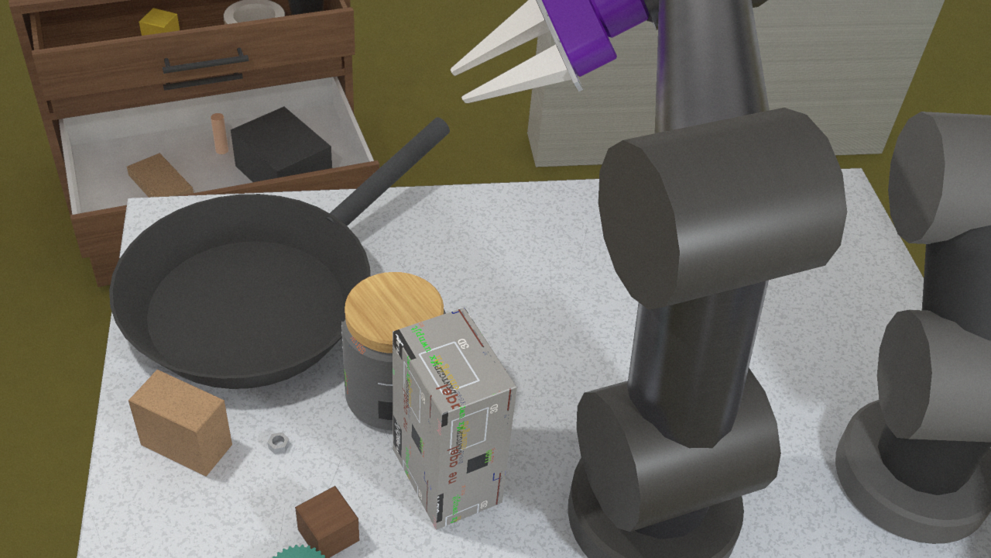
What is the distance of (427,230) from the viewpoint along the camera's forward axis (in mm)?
1150

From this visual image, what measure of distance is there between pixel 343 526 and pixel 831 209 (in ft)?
1.460

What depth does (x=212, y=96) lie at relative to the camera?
2.169 m

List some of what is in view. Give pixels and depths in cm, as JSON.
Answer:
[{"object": "nut", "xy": [277, 439], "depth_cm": 94.9}, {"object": "pan", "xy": [248, 280], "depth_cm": 107.7}]

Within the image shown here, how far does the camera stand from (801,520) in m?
0.931

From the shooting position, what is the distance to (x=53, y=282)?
2215 mm

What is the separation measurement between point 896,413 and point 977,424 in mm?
63

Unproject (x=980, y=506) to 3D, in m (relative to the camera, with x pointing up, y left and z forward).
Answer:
(-0.190, -0.406, 0.911)

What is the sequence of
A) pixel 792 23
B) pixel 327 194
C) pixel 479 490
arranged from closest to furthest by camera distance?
pixel 479 490 < pixel 327 194 < pixel 792 23

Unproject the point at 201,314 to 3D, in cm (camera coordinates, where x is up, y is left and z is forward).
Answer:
(-3.4, 28.2, 104.3)

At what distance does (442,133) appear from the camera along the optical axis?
116.0 centimetres

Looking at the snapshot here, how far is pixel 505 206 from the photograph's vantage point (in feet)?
3.887

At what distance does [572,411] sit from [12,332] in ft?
4.954

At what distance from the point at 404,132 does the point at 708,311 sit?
1.987 metres

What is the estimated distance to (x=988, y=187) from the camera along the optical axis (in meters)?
0.810

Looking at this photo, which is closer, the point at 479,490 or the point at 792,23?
the point at 479,490

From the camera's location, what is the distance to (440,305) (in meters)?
0.913

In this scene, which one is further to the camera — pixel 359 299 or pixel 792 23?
pixel 792 23
